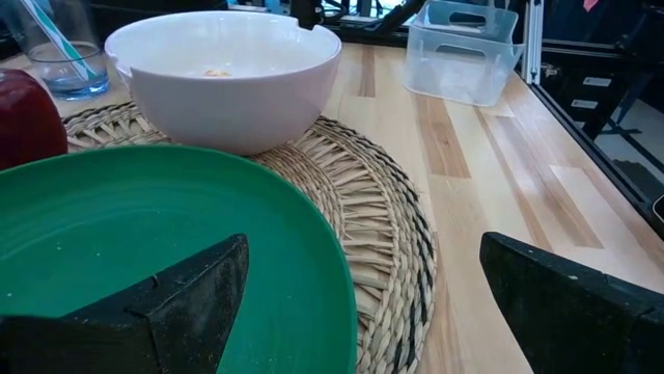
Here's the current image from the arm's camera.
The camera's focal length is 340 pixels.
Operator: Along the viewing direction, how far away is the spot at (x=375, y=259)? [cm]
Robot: 23.3
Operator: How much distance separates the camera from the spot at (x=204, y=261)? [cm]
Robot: 8.3
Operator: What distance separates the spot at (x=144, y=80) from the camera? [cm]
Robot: 22.0
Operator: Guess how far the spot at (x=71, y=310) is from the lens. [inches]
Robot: 7.2
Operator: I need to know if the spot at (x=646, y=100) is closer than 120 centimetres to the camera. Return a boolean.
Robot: false
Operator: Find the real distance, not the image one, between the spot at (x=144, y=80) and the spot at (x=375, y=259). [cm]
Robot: 19.5
